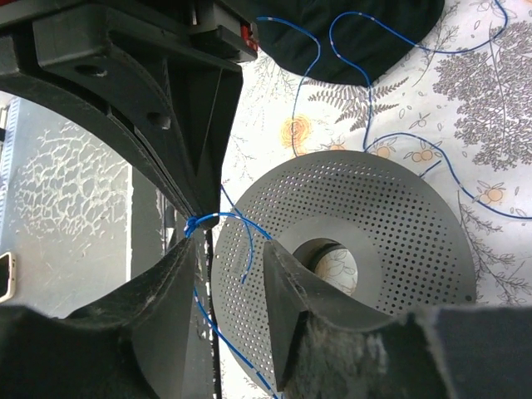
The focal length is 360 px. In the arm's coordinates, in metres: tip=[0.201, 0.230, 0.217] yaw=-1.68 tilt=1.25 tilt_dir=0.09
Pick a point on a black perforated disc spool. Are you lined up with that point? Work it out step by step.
Black perforated disc spool: at (338, 195)
Where the gripper would land if it went straight down: (354, 285)
Gap right in the picture ~ 0.011 m (measured in the arm's xy plane; from this camera angle, the point appears left of the landing spot)
Gap up in the picture ~ 0.065 m
Picture right, in the arm's axes = (cos(yaw), sin(yaw)) = (cos(-1.68), sin(-1.68)) = (-0.109, -0.994)
Picture up, in the arm's axes = (-sin(yaw), cos(yaw)) = (0.994, -0.109)
Move = gap right * picture right + gap up * picture up = 0.011 * (-0.109, -0.994) + 0.065 * (0.994, -0.109) = (0.063, -0.018) m
Target = tip + move = (0.201, 0.230) + (0.063, -0.018) = (0.264, 0.212) m
Length of the move = sqrt(0.063**2 + (-0.018)**2) = 0.066 m
Lined up (within 0.02 m)? 0.066 >= 0.02, so no
